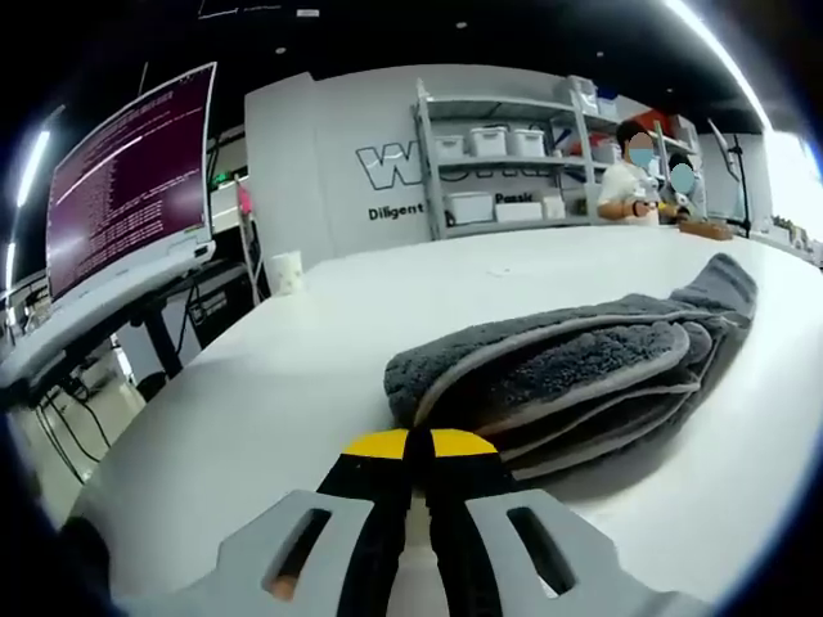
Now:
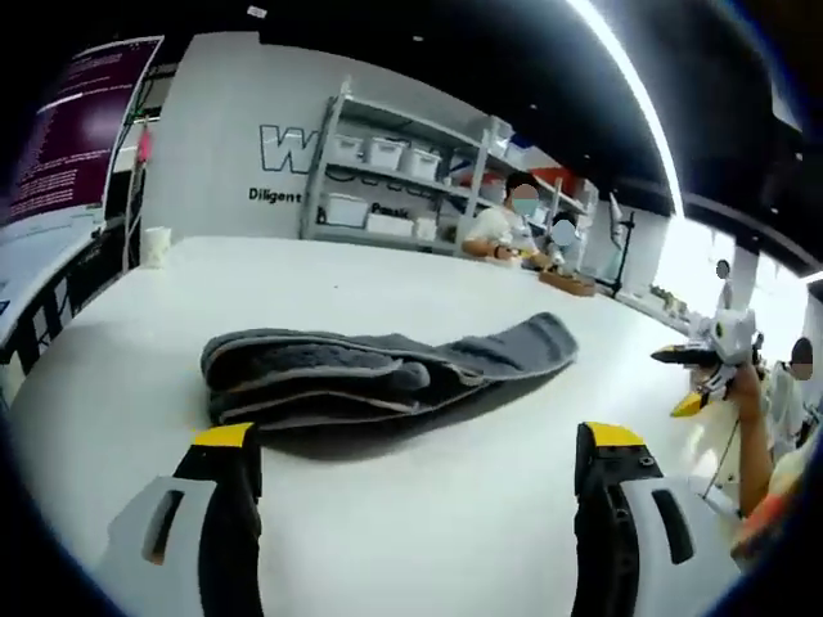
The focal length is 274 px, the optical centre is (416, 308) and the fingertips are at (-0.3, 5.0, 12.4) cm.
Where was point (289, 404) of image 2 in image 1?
[565, 435]
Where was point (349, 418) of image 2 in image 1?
[643, 426]
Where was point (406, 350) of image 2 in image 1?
[674, 310]
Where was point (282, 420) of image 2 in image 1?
[549, 461]
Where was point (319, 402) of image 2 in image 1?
[605, 418]
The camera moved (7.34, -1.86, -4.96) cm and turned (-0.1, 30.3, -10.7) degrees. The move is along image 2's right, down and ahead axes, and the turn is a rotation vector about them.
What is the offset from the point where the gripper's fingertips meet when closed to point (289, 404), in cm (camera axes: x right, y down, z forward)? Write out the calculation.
Same point in image 1: (565, 435)
Lens distortion: too large to triangulate
Estimated depth ≈ 15.8 cm
Right of the camera ≈ -8.3 cm
Down from the camera ≈ 6.3 cm
Offset = (right, down, depth) - fingertips = (-8.3, 6.3, 15.8) - (-0.3, 5.0, 12.4) = (-8.0, 1.3, 3.4) cm
Between the fingers? no
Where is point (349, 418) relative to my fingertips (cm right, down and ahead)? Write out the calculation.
Same point in image 1: (643, 426)
Lens distortion: too large to triangulate
Estimated depth ≈ 16.4 cm
Right of the camera ≈ -4.4 cm
Down from the camera ≈ 7.2 cm
Offset = (right, down, depth) - fingertips = (-4.4, 7.2, 16.4) - (-0.3, 5.0, 12.4) = (-4.1, 2.2, 4.0) cm
Between the fingers? no
